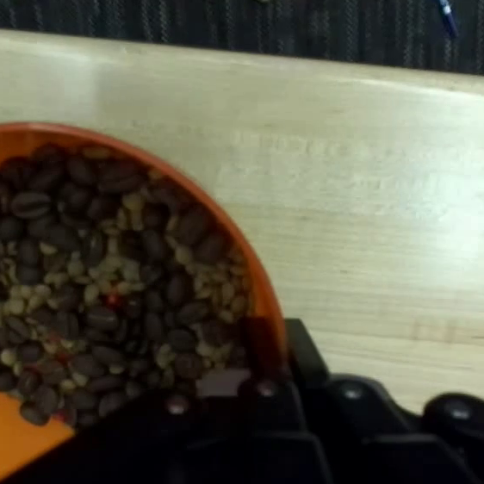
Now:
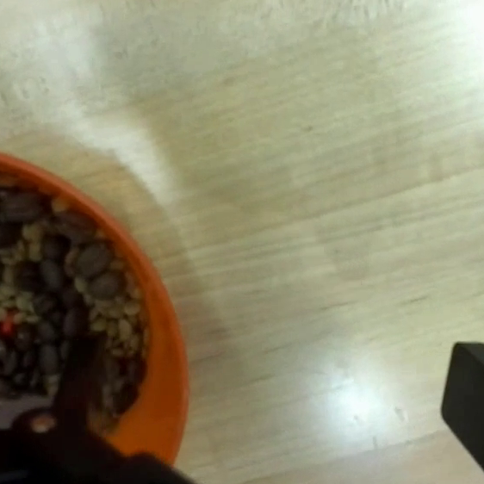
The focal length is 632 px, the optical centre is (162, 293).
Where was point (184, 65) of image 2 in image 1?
[280, 195]
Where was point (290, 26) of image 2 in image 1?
[361, 200]
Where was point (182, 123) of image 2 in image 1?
[261, 233]
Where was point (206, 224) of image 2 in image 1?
hidden
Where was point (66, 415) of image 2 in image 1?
on the gripper
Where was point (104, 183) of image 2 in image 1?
hidden
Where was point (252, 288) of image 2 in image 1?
hidden
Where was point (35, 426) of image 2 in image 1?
on the gripper
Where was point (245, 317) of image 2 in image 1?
hidden
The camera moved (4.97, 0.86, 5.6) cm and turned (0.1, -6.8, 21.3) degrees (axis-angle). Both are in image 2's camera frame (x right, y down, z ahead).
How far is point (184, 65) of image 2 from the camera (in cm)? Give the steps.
In image 1: (280, 195)
Lens distortion: small
Corrected for the turn = (280, 195) rotated by (-0.1, 6.8, -21.3) degrees = (313, 142)
Parallax in x = 313 − 184 = 129 px
Pixels from centre = 313 − 162 = 151 px
Depth = (focal length × move right − pixels from centre × move ahead) / parallax = (632 × 4.97 − 151 × 5.6) / 129 = (3141.04 − 845.6) / 129 = 2295.44 / 129 = 17.8 cm
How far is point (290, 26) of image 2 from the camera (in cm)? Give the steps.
In image 1: (361, 200)
Lens distortion: small
Corrected for the turn = (361, 200) rotated by (-0.1, 6.8, -21.3) degrees = (395, 114)
Parallax in x = 395 − 290 = 105 px
Pixels from centre = 395 − 162 = 233 px
Depth = (focal length × move right − pixels from centre × move ahead) / parallax = (632 × 4.97 − 233 × 5.6) / 105 = (3141.04 − 1304.8) / 105 = 1836.24 / 105 = 17.5 cm
